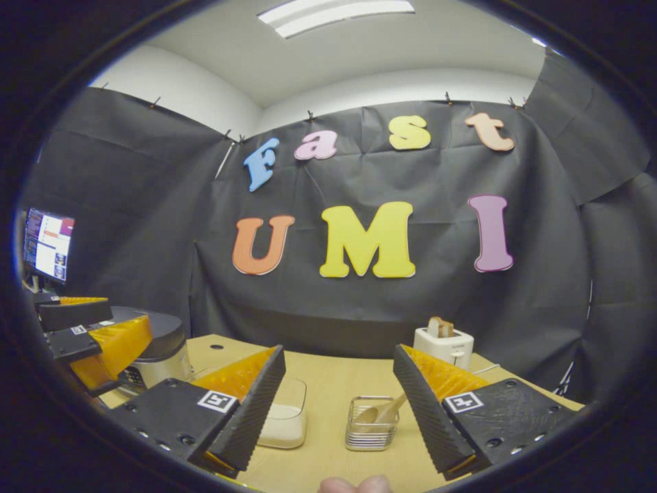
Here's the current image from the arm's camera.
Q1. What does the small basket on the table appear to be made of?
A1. The small basket appears to be made of metal wire.

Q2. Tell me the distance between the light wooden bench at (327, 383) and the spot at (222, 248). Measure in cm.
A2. That's roughly 87.9 cm.

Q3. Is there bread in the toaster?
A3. Yes, there is bread in the toaster.

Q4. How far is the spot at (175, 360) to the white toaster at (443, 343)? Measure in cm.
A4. Straight line: 59.3 cm.

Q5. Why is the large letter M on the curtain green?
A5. The letter M is yellow, not green.

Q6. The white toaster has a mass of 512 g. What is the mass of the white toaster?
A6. 512 g

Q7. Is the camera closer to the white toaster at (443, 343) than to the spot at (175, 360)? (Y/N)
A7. N

